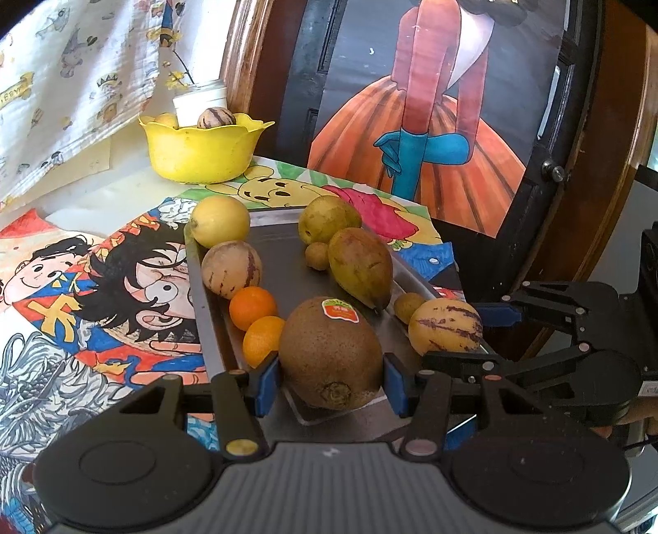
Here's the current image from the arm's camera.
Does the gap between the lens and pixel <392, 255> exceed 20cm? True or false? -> true
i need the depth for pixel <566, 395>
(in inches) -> 4.5in
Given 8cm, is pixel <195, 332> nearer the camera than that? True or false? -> false
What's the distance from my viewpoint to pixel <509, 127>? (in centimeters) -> 64.0cm
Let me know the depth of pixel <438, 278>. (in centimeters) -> 30.7cm
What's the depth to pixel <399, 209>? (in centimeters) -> 50.7cm
